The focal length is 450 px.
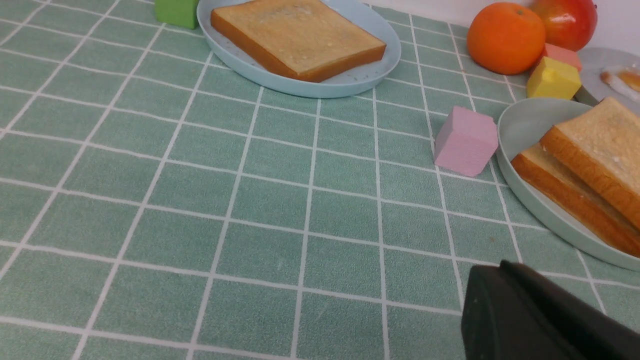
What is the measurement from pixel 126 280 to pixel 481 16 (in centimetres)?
41.4

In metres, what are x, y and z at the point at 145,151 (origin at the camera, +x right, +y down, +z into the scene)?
(-0.114, -0.022, 0.291)

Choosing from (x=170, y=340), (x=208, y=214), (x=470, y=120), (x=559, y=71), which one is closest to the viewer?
(x=170, y=340)

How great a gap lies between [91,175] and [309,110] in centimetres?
16.6

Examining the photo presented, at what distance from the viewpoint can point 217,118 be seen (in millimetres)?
329

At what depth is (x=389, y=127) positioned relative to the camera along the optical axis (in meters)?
0.369

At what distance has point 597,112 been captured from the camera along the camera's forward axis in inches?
14.02

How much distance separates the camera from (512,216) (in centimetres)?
32.2

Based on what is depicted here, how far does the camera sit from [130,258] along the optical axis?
23.5 centimetres

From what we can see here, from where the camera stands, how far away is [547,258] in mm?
300

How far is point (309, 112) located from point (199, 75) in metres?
0.093

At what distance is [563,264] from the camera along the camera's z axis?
0.300 meters

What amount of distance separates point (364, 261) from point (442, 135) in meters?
0.133

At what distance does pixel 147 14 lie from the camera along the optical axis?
40.9 centimetres

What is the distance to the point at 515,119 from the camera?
15.67 inches

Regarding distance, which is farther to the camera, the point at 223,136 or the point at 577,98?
the point at 577,98

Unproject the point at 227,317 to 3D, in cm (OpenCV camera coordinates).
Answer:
(-4.7, 6.5, 22.3)

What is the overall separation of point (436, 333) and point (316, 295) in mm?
67

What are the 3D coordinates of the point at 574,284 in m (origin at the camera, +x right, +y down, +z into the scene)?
(0.160, 0.063, 0.288)

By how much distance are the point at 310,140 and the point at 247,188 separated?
7.1 centimetres

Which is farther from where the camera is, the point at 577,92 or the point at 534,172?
the point at 577,92

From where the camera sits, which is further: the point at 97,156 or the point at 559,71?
the point at 559,71

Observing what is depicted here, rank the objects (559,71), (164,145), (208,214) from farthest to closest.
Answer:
1. (559,71)
2. (164,145)
3. (208,214)
